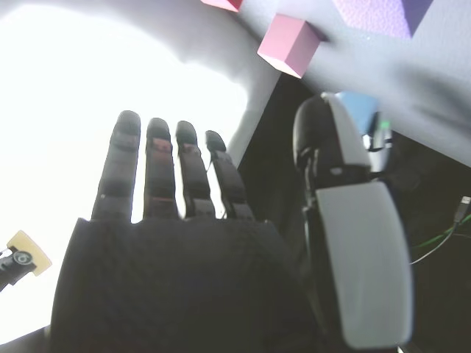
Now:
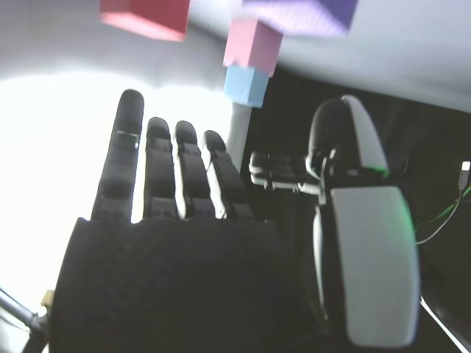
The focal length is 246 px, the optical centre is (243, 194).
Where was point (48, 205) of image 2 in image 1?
[41, 147]
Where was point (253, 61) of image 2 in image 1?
[289, 60]
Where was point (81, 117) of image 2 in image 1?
[101, 66]
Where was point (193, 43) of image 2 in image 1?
[228, 29]
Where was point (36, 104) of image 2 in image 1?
[59, 39]
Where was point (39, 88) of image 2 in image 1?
[67, 24]
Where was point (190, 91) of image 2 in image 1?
[212, 75]
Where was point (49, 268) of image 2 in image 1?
[23, 214]
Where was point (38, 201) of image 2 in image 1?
[32, 140]
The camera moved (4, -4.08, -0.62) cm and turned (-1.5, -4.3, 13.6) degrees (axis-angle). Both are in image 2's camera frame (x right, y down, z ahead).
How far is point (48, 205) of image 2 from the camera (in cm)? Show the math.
In image 1: (41, 147)
Lens distortion: too large to triangulate
Estimated depth ≈ 55.8 cm
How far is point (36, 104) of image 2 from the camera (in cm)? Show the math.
In image 1: (59, 39)
Lens distortion: too large to triangulate
Estimated depth ≈ 48.5 cm
